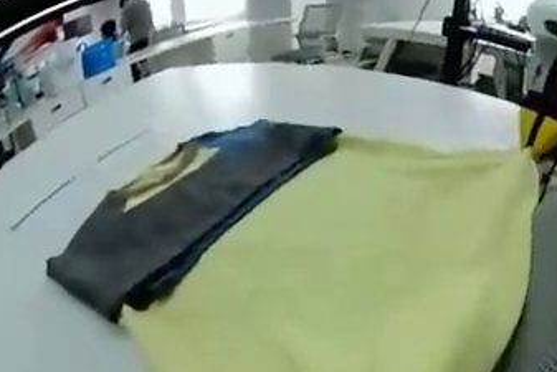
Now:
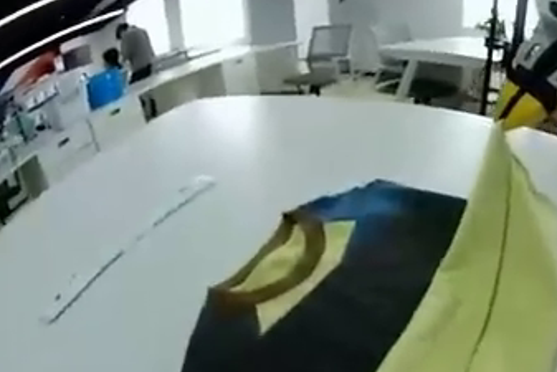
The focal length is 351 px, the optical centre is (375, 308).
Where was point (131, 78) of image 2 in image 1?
[129, 49]
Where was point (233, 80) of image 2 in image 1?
[224, 53]
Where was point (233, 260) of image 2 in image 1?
[135, 175]
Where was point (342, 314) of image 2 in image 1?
[179, 198]
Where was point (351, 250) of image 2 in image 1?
[209, 161]
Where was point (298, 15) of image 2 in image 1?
out of view
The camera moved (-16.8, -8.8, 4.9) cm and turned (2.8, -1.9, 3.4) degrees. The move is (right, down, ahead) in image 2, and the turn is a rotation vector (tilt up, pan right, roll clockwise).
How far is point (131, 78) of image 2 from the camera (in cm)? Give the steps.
Match in image 1: (129, 49)
Lens distortion: too large to triangulate
Depth by eye ≈ 259.5 cm
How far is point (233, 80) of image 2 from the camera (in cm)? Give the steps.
Match in image 1: (224, 53)
Lens distortion: too large to triangulate
Depth by eye ≈ 235.9 cm
